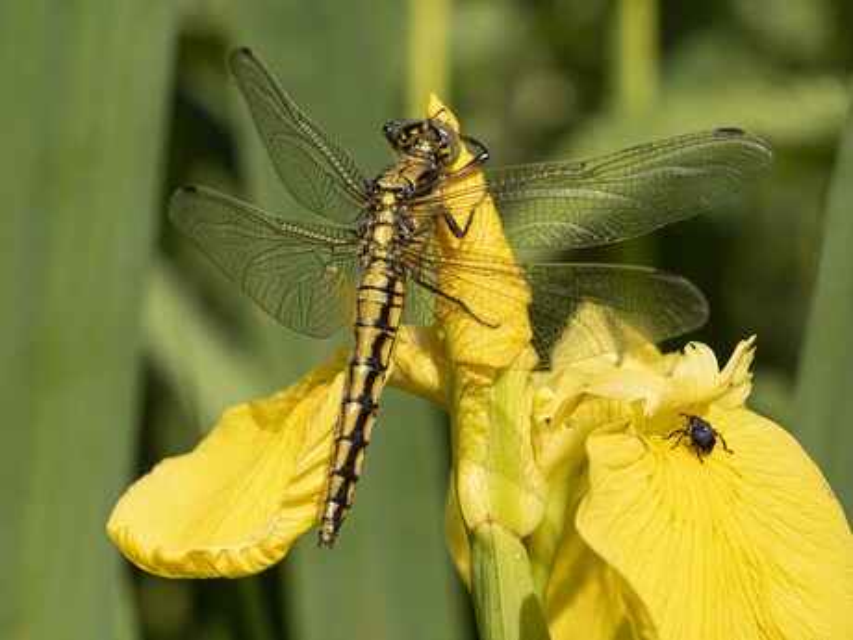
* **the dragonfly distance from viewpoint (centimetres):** 25.2
